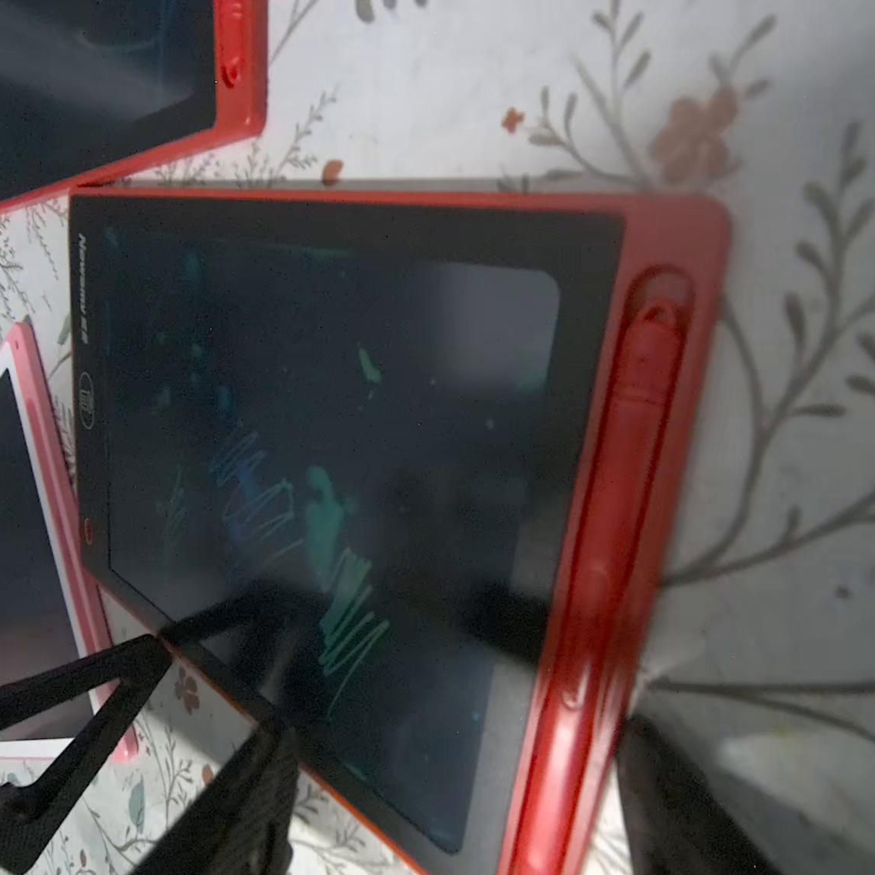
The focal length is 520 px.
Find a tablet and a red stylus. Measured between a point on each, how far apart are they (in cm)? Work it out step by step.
Tablet: at (384, 386), depth: about 11.1 cm
Red stylus: at (650, 350), depth: about 8.1 cm
Offset across the image: about 4.6 cm
Depth offset = 11.1 - 8.1 = 3.0 cm
Straight-line distance = sqrt(offset across the image^2 + depth offset^2) = sqrt(4.6^2 + 3.0^2) = 5.5 cm
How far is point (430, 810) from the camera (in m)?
0.12
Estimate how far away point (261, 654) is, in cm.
15.0
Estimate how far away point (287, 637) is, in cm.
14.2
